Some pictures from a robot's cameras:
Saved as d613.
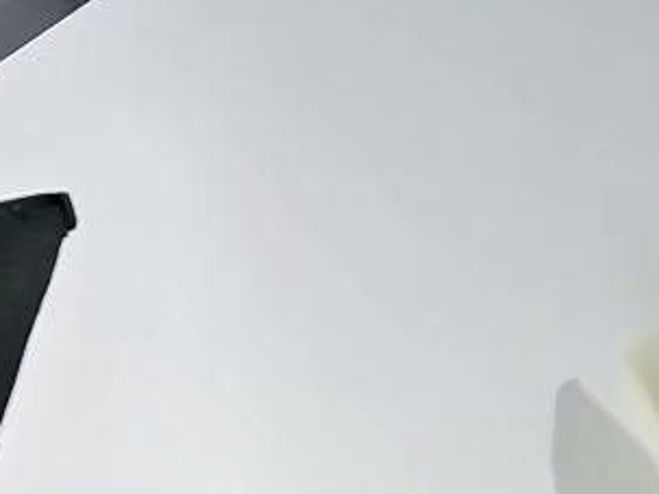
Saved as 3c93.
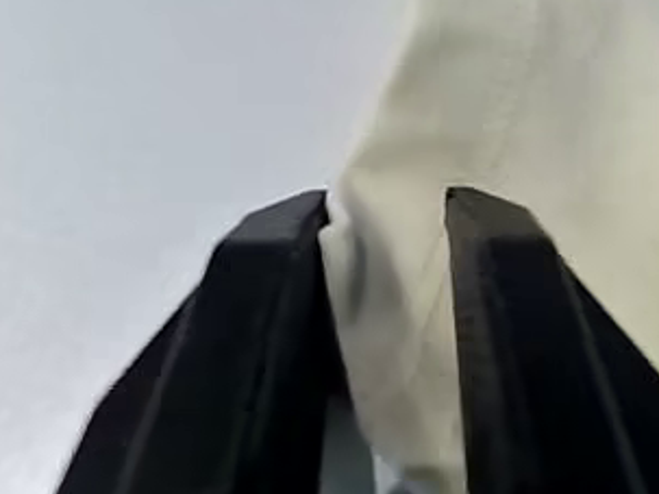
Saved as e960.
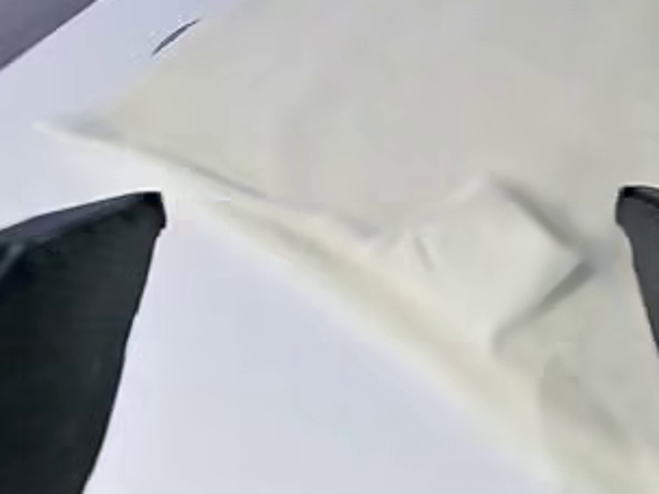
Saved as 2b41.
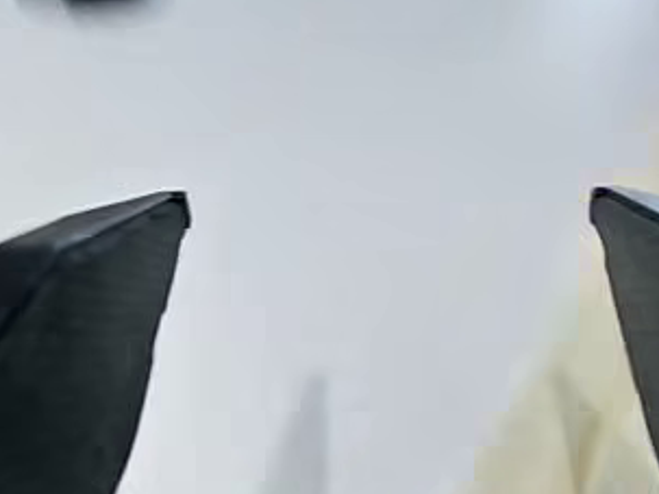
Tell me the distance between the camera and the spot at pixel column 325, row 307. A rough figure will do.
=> 18 cm.
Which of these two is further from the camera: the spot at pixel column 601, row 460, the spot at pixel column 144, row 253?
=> the spot at pixel column 601, row 460
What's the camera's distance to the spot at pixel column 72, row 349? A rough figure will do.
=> Roughly 8 cm from the viewpoint.
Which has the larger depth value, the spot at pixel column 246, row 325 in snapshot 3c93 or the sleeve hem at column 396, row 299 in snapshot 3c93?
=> The sleeve hem at column 396, row 299 in snapshot 3c93 lies farther out.
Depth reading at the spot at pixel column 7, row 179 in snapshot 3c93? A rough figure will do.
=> Looks like 11 cm.
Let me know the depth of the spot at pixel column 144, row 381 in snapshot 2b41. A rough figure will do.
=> Roughly 10 cm from the viewpoint.
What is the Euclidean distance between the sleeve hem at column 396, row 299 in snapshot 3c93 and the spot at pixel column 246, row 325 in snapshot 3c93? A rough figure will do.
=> 3 cm or so.
